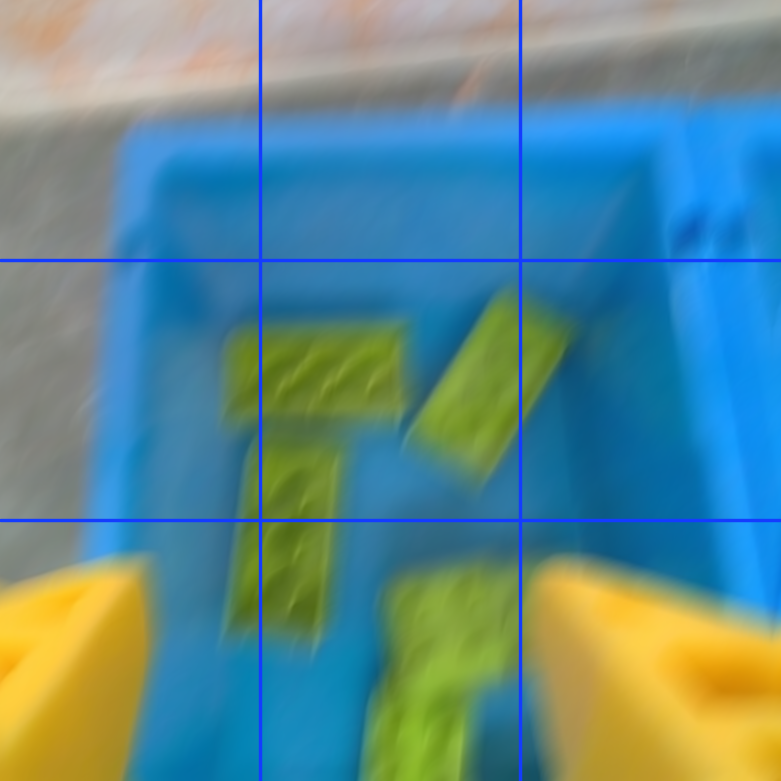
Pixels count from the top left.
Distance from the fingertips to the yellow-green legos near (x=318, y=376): one hundred seventy-seven millimetres.
